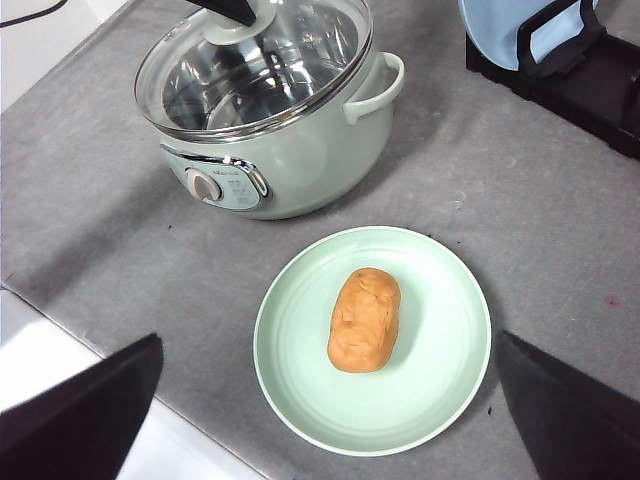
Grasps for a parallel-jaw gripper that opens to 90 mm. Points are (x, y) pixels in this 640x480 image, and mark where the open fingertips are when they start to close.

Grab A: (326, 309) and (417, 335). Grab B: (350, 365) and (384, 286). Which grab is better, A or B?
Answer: A

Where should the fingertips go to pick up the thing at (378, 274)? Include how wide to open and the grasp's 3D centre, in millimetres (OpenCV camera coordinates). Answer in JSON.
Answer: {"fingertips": [[326, 320], [413, 328]], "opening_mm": 74, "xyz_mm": [33, 72, 378]}

